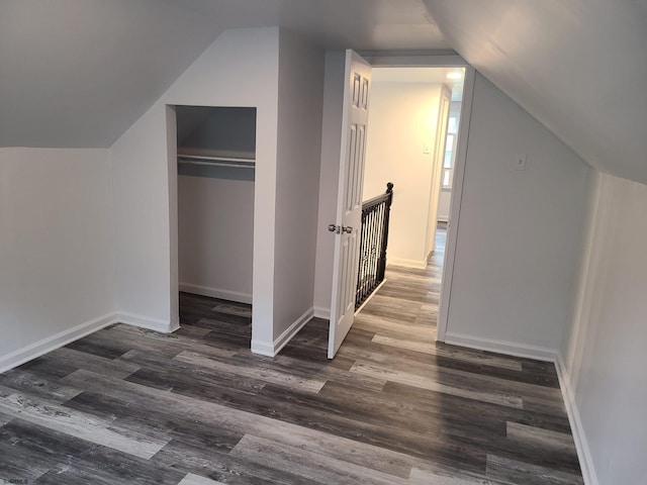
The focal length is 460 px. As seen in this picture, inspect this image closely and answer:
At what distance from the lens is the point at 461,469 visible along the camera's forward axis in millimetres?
2176

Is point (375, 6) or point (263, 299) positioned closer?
point (375, 6)

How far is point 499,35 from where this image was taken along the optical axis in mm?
1470

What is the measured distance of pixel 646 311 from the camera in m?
1.69

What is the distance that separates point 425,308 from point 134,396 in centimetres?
258

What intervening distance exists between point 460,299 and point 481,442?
4.05 feet

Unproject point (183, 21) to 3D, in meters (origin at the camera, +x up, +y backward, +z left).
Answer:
(1.25, -2.61, 0.79)

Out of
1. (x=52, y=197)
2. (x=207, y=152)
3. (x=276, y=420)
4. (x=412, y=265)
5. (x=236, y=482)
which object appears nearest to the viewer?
(x=236, y=482)

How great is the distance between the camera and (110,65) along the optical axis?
2.56m

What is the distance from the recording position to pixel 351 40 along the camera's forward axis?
313 centimetres

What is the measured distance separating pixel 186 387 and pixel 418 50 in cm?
275

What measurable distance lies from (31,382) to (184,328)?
1.08 meters

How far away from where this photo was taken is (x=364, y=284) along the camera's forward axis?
443 cm

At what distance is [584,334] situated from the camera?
2.56 metres

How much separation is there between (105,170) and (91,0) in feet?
4.82

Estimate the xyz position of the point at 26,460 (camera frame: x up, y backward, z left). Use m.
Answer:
(-0.99, -2.10, 1.35)

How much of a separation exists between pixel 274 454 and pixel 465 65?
2705 millimetres

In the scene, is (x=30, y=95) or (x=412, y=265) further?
(x=412, y=265)

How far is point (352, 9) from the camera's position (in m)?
2.38

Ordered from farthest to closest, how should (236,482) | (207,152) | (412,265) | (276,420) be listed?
(412,265), (207,152), (276,420), (236,482)

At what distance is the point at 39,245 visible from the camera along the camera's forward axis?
2953 millimetres

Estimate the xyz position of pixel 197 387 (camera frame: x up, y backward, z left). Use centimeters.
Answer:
(-87, -277, 75)

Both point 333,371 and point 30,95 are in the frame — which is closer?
point 30,95
